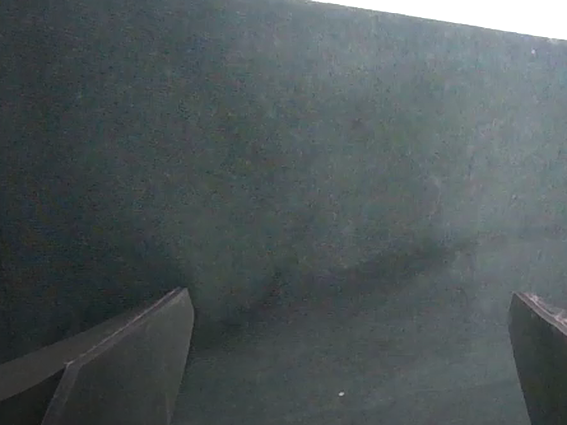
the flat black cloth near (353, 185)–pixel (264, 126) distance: 1.2 inches.
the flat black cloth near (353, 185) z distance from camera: 6.1 inches.
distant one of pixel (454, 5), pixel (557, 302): Pixel (557, 302).
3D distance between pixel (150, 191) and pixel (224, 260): 1.0 inches.
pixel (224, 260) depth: 5.9 inches.
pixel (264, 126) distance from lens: 5.6 inches.
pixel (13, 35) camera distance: 4.8 inches.
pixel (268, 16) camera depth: 5.3 inches.
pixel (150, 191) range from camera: 5.4 inches.
